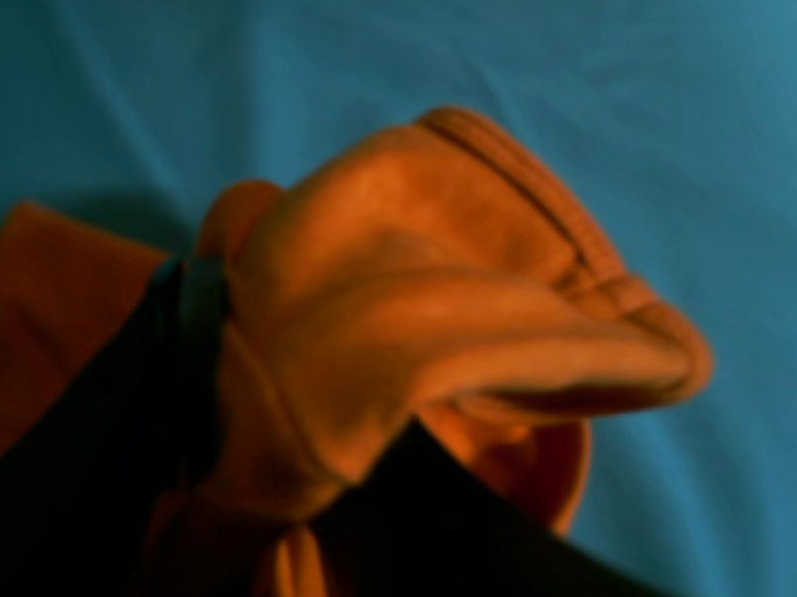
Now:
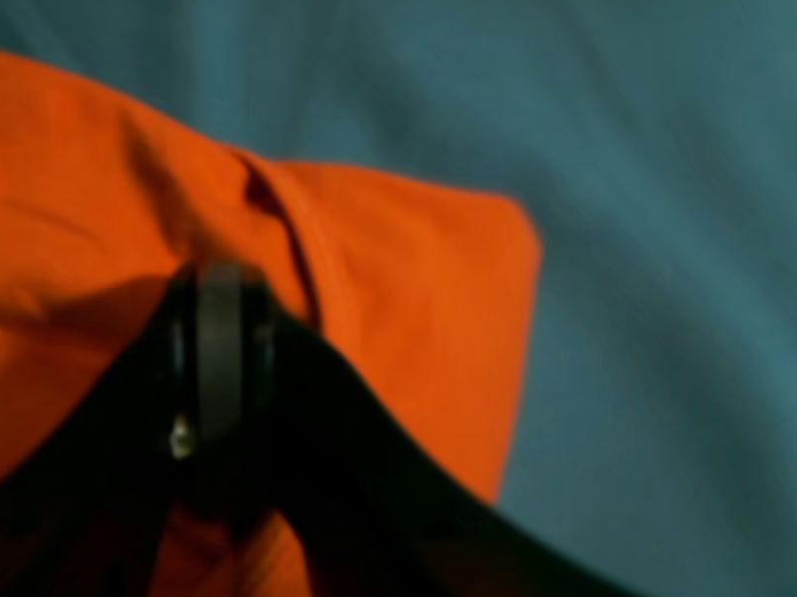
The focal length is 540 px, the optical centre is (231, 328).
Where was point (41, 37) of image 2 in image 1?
[148, 115]
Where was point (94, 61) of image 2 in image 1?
[194, 146]
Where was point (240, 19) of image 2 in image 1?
[319, 137]
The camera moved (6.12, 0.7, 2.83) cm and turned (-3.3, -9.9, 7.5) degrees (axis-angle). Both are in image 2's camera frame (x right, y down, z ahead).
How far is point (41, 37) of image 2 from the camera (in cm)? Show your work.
In image 1: (148, 115)
Lens distortion: small
Corrected for the turn = (148, 115) rotated by (3.3, 9.9, -7.5) degrees = (212, 89)
Parallax in x = 212 - 41 = 171 px
Pixels from centre = 212 - 231 = -19 px
Depth = (focal length × move right - pixels from centre × move ahead) / parallax = (540 × 6.12 - (-19) × 2.83) / 171 = (3304.8 - (-53.77)) / 171 = 3358.57 / 171 = 19.6 cm
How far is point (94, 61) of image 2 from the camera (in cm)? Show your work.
In image 1: (194, 146)
Lens distortion: small
Corrected for the turn = (194, 146) rotated by (3.3, 9.9, -7.5) degrees = (261, 111)
Parallax in x = 261 - 94 = 167 px
Pixels from centre = 261 - 231 = 30 px
Depth = (focal length × move right - pixels from centre × move ahead) / parallax = (540 × 6.12 - 30 × 2.83) / 167 = (3304.8 - 84.9) / 167 = 3219.9 / 167 = 19.3 cm
